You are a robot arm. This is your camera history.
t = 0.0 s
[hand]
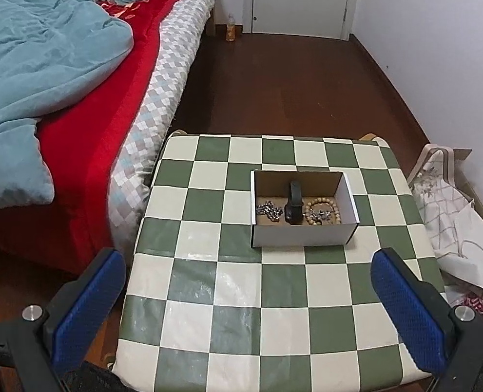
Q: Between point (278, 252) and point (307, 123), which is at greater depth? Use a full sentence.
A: Comparing point (307, 123) and point (278, 252), the more distant object is point (307, 123).
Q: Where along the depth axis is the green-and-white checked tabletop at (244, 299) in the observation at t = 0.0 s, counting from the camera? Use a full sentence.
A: The range from the camera to the green-and-white checked tabletop at (244, 299) in the observation at t = 0.0 s is 46.0 cm.
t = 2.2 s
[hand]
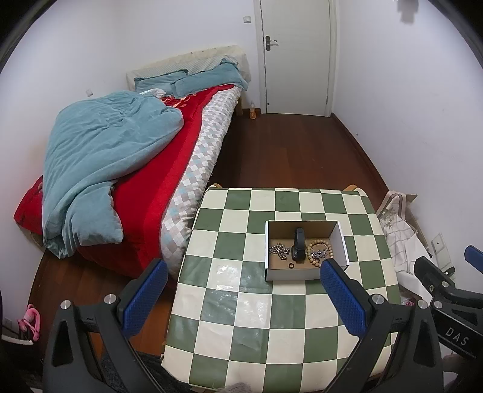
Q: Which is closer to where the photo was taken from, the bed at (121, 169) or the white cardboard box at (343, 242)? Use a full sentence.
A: Of the white cardboard box at (343, 242) and the bed at (121, 169), the one nearer the lens is the white cardboard box.
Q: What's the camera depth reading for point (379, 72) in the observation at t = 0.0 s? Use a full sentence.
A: Point (379, 72) in the observation at t = 0.0 s appears at a camera distance of 176.6 cm.
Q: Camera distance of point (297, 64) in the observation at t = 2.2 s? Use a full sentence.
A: The z-distance from the camera to point (297, 64) in the observation at t = 2.2 s is 161.9 cm.
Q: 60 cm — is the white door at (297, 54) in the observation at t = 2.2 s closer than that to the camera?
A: nope
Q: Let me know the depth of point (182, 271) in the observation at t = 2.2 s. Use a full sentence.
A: From where the picture was taken, point (182, 271) in the observation at t = 2.2 s is about 41.9 cm away.
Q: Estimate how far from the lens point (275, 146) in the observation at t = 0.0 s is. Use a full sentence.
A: The distance from the camera to point (275, 146) in the observation at t = 0.0 s is 68.5 cm.
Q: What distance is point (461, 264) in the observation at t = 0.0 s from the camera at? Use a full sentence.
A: In camera coordinates, point (461, 264) in the observation at t = 0.0 s has a depth of 70.3 cm.
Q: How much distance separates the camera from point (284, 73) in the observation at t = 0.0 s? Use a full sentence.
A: The image puts point (284, 73) in the observation at t = 0.0 s at a depth of 179.2 cm.
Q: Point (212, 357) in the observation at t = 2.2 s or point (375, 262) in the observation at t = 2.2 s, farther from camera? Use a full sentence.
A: Ranking point (212, 357) in the observation at t = 2.2 s and point (375, 262) in the observation at t = 2.2 s by depth, the farther comes out as point (375, 262) in the observation at t = 2.2 s.
